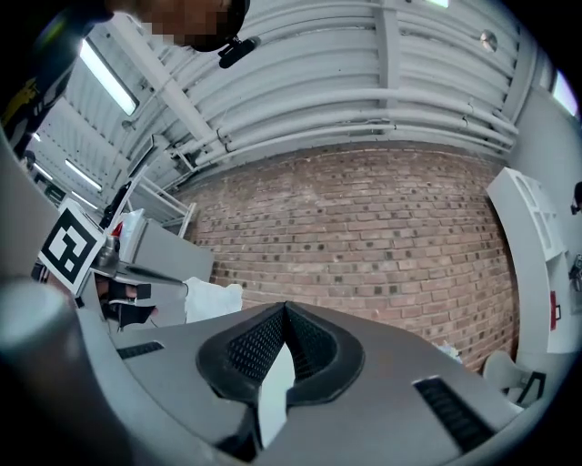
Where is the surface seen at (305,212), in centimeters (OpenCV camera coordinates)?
(8.5, -12.0, 86.1)

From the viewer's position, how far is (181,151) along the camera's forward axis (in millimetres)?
1174

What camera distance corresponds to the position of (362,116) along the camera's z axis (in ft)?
2.55

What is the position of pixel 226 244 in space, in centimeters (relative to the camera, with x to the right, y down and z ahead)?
(-47.3, 9.5, 94.7)

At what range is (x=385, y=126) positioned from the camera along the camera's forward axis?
2.637 feet

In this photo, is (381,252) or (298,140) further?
(298,140)

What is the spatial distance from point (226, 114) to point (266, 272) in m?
1.58

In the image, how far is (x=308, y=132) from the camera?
961 millimetres

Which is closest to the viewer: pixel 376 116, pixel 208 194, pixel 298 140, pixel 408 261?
pixel 408 261

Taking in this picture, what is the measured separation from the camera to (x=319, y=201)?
34.01 inches

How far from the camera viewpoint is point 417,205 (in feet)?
2.15

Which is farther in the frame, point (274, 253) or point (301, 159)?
point (301, 159)

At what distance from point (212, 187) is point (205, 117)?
2.651 feet

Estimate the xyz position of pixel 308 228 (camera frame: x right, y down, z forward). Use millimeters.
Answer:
(101, -15, 808)

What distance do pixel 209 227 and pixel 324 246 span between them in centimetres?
95.6

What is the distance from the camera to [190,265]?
0.66m

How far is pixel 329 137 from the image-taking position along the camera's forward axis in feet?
3.46

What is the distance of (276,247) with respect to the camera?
2.689 ft

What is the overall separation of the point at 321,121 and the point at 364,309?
125.4 cm

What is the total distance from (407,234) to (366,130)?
0.96 metres

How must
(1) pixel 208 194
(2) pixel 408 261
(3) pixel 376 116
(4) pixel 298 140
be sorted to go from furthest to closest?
(1) pixel 208 194 → (4) pixel 298 140 → (3) pixel 376 116 → (2) pixel 408 261

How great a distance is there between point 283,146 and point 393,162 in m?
0.94

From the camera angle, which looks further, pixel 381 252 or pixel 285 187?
pixel 285 187
